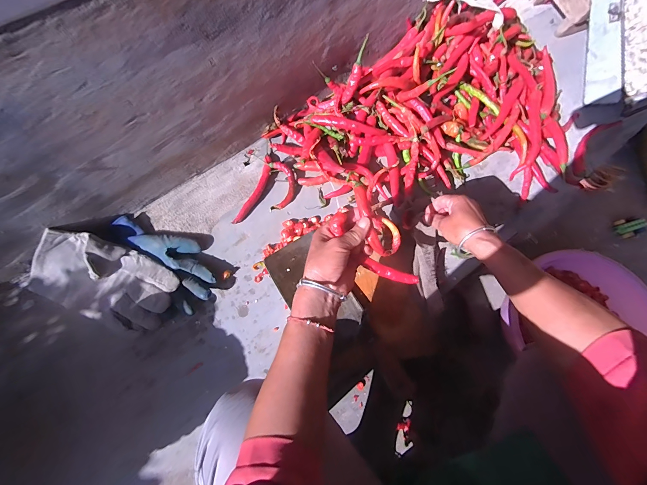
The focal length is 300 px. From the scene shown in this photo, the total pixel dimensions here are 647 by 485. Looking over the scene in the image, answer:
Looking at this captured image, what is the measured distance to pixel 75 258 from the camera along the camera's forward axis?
50.0 cm

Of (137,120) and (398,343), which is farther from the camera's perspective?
(398,343)

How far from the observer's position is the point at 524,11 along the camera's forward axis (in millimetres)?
781

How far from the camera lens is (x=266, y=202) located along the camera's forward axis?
56.4 centimetres

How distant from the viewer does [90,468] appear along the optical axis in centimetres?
45.6

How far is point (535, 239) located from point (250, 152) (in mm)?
800

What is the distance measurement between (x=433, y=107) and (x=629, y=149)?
852 mm

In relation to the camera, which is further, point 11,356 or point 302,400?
point 11,356

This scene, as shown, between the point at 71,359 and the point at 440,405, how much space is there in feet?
2.55

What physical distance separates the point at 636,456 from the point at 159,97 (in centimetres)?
63.1

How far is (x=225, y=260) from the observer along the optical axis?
0.54 metres

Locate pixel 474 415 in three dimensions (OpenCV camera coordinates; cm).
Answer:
(37.9, 43.4, 74.9)

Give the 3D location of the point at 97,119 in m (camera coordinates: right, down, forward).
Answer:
(-0.294, -0.161, 0.388)

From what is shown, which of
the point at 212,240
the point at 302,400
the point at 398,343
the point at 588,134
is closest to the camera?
the point at 302,400

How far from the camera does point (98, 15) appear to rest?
30.9 centimetres

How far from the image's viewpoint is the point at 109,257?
501 mm

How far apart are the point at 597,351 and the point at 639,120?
722mm

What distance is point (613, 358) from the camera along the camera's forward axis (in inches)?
11.27

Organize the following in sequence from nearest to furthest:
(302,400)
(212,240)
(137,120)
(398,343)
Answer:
(302,400), (137,120), (398,343), (212,240)

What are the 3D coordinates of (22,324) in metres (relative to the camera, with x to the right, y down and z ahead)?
(-0.510, 0.139, 0.505)

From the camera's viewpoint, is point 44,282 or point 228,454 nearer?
point 228,454

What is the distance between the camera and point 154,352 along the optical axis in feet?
1.59

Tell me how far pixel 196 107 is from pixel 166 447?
1.701ft
